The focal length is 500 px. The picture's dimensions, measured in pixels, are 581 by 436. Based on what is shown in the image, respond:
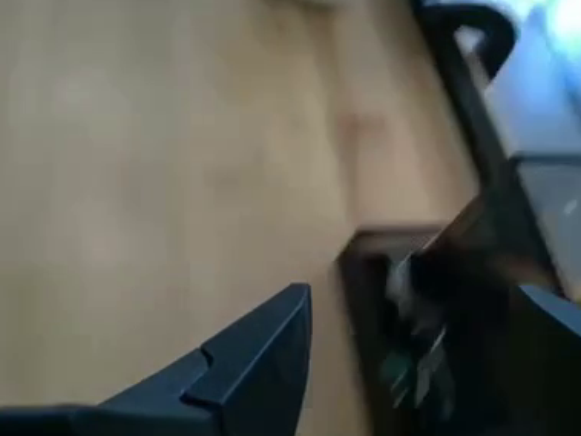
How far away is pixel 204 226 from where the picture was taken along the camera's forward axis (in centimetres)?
26.4

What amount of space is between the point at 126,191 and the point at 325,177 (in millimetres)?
107

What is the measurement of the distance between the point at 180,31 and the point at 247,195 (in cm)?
12.5

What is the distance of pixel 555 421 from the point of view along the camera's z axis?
0.079 metres

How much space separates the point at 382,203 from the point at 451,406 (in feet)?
0.404

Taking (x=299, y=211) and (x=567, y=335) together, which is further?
(x=299, y=211)

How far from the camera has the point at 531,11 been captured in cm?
204.4

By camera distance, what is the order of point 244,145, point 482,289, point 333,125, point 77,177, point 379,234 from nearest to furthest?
point 482,289, point 379,234, point 77,177, point 244,145, point 333,125

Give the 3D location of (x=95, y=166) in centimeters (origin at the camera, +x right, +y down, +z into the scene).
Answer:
(-9.6, -2.6, 26.9)

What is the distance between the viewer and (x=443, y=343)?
233mm

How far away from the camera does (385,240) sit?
0.795 ft

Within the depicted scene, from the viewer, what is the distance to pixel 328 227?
279 mm

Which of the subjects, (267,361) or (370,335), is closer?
(267,361)

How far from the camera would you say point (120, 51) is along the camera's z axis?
0.309m

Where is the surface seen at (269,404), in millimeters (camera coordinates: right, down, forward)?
(-3, 28, 76)

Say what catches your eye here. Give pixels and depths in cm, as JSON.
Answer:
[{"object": "organizer", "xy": [399, 324], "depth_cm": 23.7}]

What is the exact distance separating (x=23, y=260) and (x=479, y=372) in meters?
0.211

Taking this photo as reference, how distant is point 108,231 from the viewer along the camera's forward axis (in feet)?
0.832
